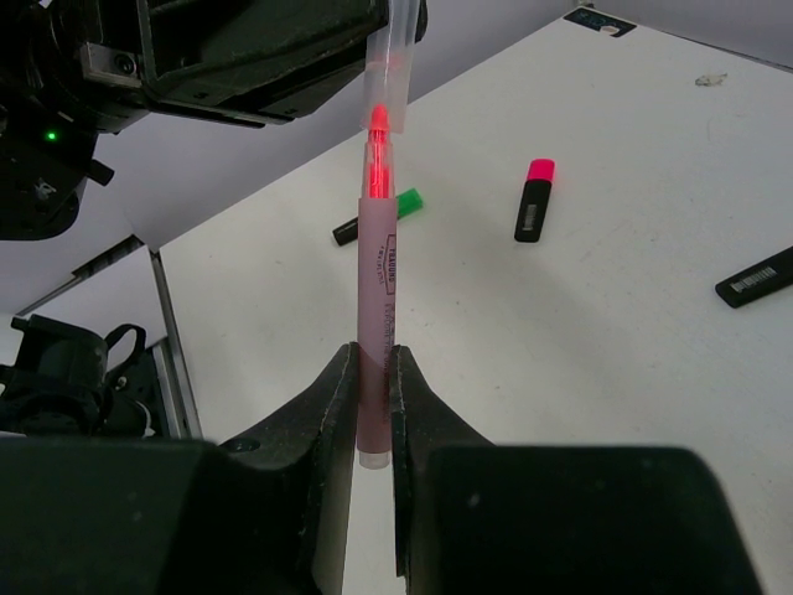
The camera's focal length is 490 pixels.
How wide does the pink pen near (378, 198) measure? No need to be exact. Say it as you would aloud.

one centimetre

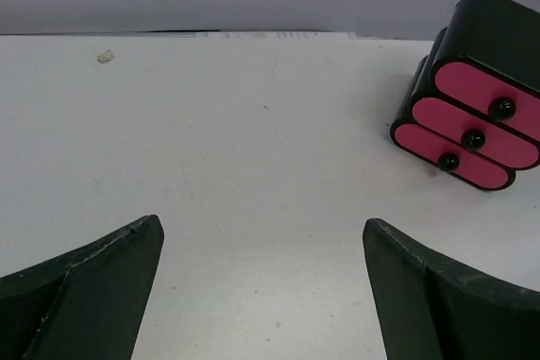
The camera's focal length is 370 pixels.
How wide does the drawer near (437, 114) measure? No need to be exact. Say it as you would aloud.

four centimetres

